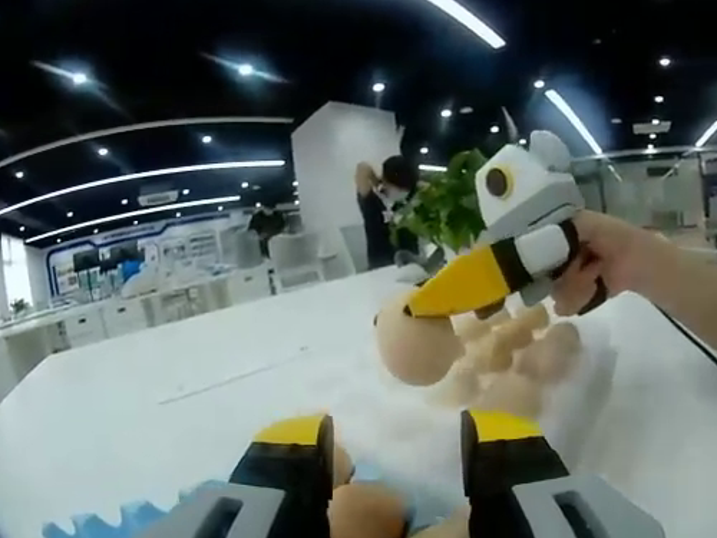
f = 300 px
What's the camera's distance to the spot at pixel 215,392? Somewhere near 33.9cm.
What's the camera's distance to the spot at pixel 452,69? Somewhere near 299.6cm.
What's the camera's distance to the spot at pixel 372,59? Somewhere near 284.7cm.
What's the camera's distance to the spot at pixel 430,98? Somewhere near 363.4cm.
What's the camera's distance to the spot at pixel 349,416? Somewhere near 20.8cm.
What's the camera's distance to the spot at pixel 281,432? Somewhere near 8.9cm.
